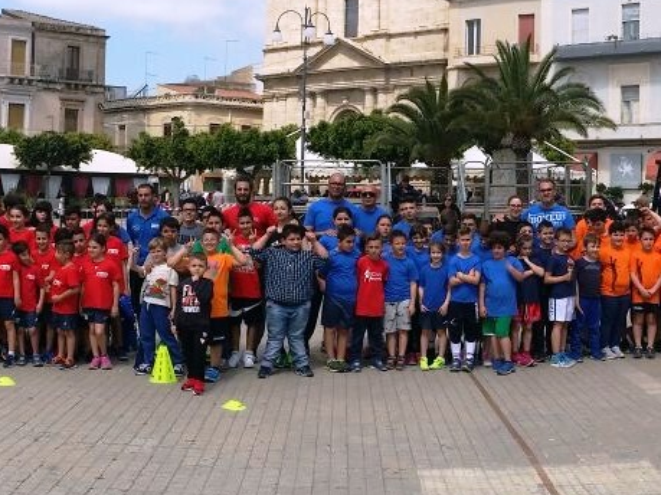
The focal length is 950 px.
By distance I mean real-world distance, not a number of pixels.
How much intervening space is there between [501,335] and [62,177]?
133 ft

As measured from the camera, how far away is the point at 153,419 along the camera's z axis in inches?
307

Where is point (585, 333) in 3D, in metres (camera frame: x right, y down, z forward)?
(2.81, 0.94, 10.65)

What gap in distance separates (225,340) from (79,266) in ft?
5.67

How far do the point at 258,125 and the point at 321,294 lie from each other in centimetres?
6443

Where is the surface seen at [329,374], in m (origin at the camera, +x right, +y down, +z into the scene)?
(-0.02, 1.30, 9.78)

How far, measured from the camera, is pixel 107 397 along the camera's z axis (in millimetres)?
8546

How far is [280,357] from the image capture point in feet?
33.5

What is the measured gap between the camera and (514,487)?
20.5ft

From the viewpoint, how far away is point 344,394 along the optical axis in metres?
8.86

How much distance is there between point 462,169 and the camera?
19.9 m

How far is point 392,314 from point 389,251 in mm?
679

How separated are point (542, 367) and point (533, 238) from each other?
1389 mm

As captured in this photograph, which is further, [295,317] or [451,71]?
[451,71]

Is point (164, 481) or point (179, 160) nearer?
point (164, 481)

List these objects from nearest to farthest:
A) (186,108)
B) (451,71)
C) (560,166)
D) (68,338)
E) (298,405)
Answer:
(298,405) → (68,338) → (560,166) → (451,71) → (186,108)

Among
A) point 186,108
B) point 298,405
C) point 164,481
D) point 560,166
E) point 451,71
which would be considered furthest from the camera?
point 186,108

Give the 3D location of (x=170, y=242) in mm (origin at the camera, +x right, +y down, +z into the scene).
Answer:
(-1651, -52, 9793)

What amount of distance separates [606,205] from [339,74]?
46.1 meters

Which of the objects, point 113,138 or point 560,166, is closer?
point 560,166

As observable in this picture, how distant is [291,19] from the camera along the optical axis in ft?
202

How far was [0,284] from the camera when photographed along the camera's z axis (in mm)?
9858

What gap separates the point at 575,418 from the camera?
800cm
